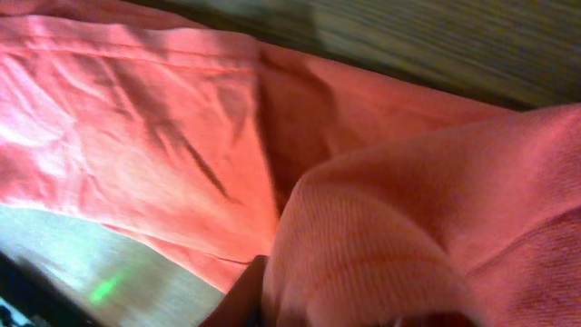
distance camera the spot at pixel column 488, row 175
=> 0.089 meters
Depth comparison between the spot at pixel column 142, row 309 and the spot at pixel column 241, row 297: which is farther?
=> the spot at pixel column 142, row 309
What's the camera depth reading for the spot at pixel column 310, row 49?
=> 0.122 meters
How far does the camera sit from the spot at pixel column 294, row 69?
=> 0.117 meters
what is distance between the spot at pixel column 82, row 56 and the spot at pixel column 310, row 49
=> 0.100 meters
what depth is the spot at pixel column 82, row 56 at
=> 0.128 meters
Find the depth of the spot at pixel column 251, row 22.
=> 0.128 meters
So how far is the spot at pixel column 251, row 22 from the spot at pixel column 294, row 69?
=> 0.032 meters
